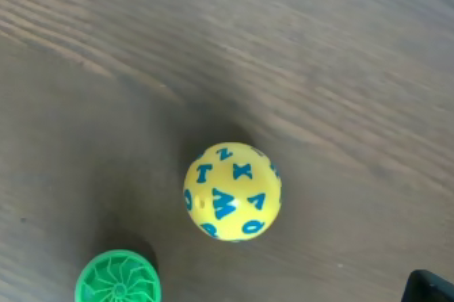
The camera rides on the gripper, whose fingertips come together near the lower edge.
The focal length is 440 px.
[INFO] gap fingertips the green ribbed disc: 18.1 centimetres
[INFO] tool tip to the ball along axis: 15.2 centimetres
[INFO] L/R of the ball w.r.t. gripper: Right
